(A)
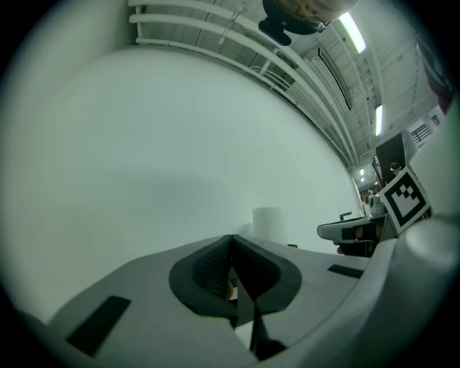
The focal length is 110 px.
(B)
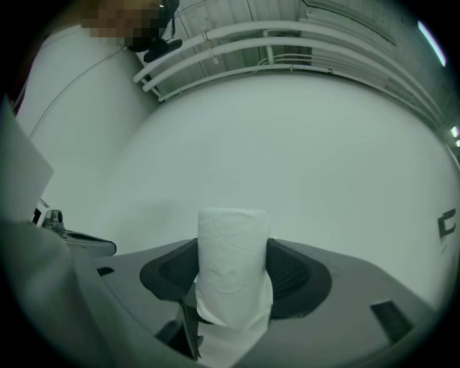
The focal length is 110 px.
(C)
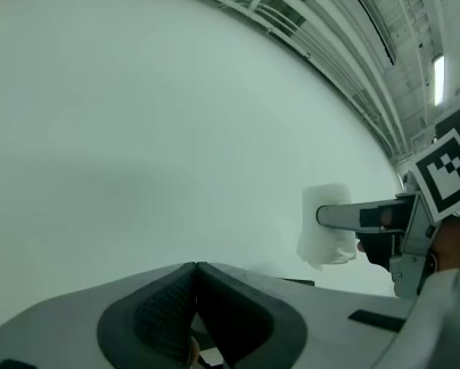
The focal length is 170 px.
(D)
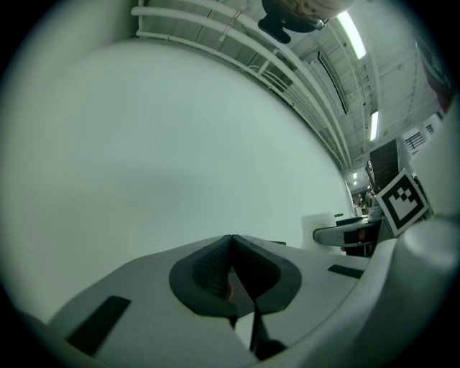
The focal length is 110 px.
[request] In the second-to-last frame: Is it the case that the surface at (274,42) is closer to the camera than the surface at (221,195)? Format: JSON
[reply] {"result": false}
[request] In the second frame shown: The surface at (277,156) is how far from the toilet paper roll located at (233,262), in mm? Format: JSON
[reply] {"result_mm": 283}
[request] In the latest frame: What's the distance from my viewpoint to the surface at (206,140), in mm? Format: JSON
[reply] {"result_mm": 309}
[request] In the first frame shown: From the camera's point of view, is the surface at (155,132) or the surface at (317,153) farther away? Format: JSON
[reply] {"result": "surface at (317,153)"}
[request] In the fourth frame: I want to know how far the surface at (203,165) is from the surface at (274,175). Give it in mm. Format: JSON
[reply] {"result_mm": 289}
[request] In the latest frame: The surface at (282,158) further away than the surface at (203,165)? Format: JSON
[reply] {"result": true}
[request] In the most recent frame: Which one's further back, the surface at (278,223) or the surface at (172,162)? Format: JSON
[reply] {"result": "surface at (278,223)"}
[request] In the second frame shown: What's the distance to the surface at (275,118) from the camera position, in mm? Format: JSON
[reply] {"result_mm": 371}
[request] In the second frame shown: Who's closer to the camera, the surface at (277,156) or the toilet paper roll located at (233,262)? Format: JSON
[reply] {"result": "toilet paper roll located at (233,262)"}
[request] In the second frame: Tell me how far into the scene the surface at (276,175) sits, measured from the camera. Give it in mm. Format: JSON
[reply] {"result_mm": 258}
